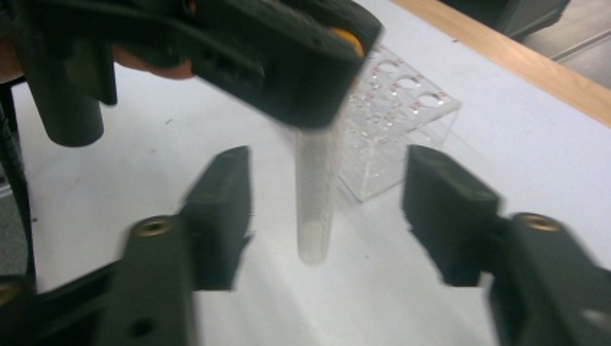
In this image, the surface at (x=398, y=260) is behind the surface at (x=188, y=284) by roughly 17 cm.
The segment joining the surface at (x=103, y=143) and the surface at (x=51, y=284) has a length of 14 cm.
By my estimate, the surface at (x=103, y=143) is 30 cm from the camera.
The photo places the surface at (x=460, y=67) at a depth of 37 cm.
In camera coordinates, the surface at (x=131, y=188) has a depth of 27 cm.
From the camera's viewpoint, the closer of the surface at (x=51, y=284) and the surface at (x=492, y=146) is the surface at (x=51, y=284).
